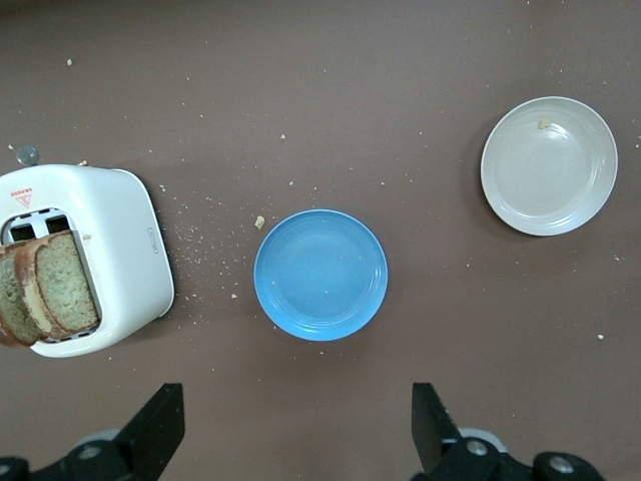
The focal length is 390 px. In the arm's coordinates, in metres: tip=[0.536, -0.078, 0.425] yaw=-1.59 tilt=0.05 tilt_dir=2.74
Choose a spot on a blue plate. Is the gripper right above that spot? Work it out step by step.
Blue plate: pixel (322, 266)
Where the gripper would land: (323, 247)
Error right in the image ≈ -0.001 m
Error up in the image ≈ -0.029 m
Image right, in the arm's axes = (cos(yaw), sin(yaw)) = (cos(-1.59), sin(-1.59)) = (-0.019, -1.000)
Image up, in the arm's axes = (-sin(yaw), cos(yaw)) = (1.000, -0.019)
Move = error right · image right + error up · image up = -0.001 · (-0.019, -1.000) + (-0.029) · (1.000, -0.019) = (-0.029, 0.002) m
New position = tip + move = (0.536, -0.078) + (-0.029, 0.002) = (0.507, -0.076) m
Length of the move = √((-0.029)² + 0.002²) = 0.029 m
Lined up (within 0.02 m)? 0.029 ≥ 0.02, so no
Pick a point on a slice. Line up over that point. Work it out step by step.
Slice: pixel (50, 273)
Where the gripper would land: (323, 247)
Error right in the image ≈ -0.270 m
Error up in the image ≈ 0.008 m (measured in the arm's xy plane; from this camera angle, the point appears below the landing spot)
Image right, in the arm's axes = (cos(yaw), sin(yaw)) = (cos(-1.59), sin(-1.59)) = (-0.019, -1.000)
Image up, in the arm's axes = (-sin(yaw), cos(yaw)) = (1.000, -0.019)
Move = error right · image right + error up · image up = -0.270 · (-0.019, -1.000) + 0.008 · (1.000, -0.019) = (0.013, 0.270) m
New position = tip + move = (0.536, -0.078) + (0.013, 0.270) = (0.549, 0.192) m
Length of the move = √(0.013² + 0.270²) = 0.270 m
Lined up before moving (within 0.02 m)? 0.270 ≥ 0.02, so no
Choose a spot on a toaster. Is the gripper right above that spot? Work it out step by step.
Toaster: pixel (103, 204)
Where the gripper would land: (323, 247)
Error right in the image ≈ -0.252 m
Error up in the image ≈ 0.074 m
Image right, in the arm's axes = (cos(yaw), sin(yaw)) = (cos(-1.59), sin(-1.59)) = (-0.019, -1.000)
Image up, in the arm's axes = (-sin(yaw), cos(yaw)) = (1.000, -0.019)
Move = error right · image right + error up · image up = -0.252 · (-0.019, -1.000) + 0.074 · (1.000, -0.019) = (0.079, 0.251) m
New position = tip + move = (0.536, -0.078) + (0.079, 0.251) = (0.615, 0.173) m
Length of the move = √(0.079² + 0.251²) = 0.263 m
Lined up (within 0.02 m)? 0.263 ≥ 0.02, so no
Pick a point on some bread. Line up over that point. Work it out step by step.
Bread: pixel (18, 328)
Where the gripper would land: (323, 247)
Error right in the image ≈ -0.305 m
Error up in the image ≈ -0.047 m
Image right, in the arm's axes = (cos(yaw), sin(yaw)) = (cos(-1.59), sin(-1.59)) = (-0.019, -1.000)
Image up, in the arm's axes = (-sin(yaw), cos(yaw)) = (1.000, -0.019)
Move = error right · image right + error up · image up = -0.305 · (-0.019, -1.000) + (-0.047) · (1.000, -0.019) = (-0.041, 0.306) m
New position = tip + move = (0.536, -0.078) + (-0.041, 0.306) = (0.495, 0.228) m
Length of the move = √((-0.041)² + 0.306²) = 0.309 m
Lined up before moving (within 0.02 m)? 0.309 ≥ 0.02, so no
